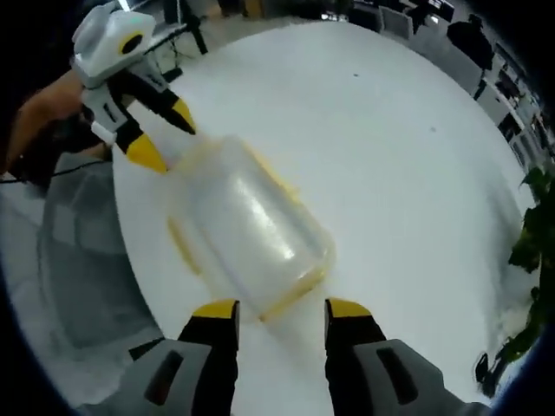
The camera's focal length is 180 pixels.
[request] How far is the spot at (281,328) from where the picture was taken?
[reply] About 184mm from the camera.
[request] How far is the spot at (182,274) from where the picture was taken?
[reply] About 212mm from the camera.
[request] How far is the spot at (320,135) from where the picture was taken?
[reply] About 257mm from the camera.
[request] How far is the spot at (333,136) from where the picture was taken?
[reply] About 255mm from the camera.
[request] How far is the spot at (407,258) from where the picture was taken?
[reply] About 192mm from the camera.
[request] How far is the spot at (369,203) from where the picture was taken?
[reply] About 219mm from the camera.
